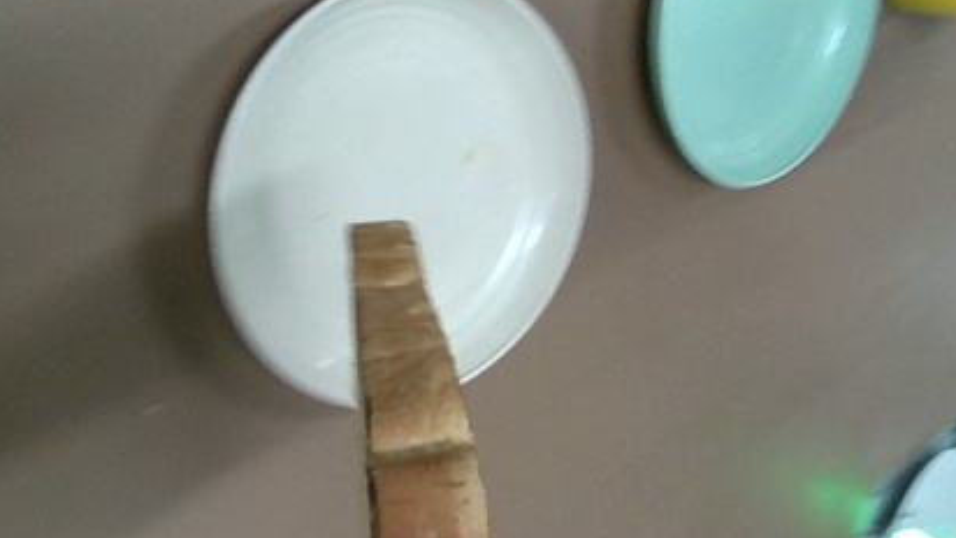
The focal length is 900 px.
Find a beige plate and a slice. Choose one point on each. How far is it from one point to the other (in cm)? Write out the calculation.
Beige plate: at (435, 131), depth: about 42.8 cm
Slice: at (423, 490), depth: about 13.3 cm
Gap in the image plane: about 12.6 cm
Depth gap = 42.8 - 13.3 = 29.5 cm
Straight-line distance = sqrt(gap in the image plane^2 + depth gap^2) = sqrt(12.6^2 + 29.5^2) = 32.1 cm
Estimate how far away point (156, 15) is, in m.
0.340
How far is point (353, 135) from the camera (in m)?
0.402
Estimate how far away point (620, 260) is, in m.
0.551
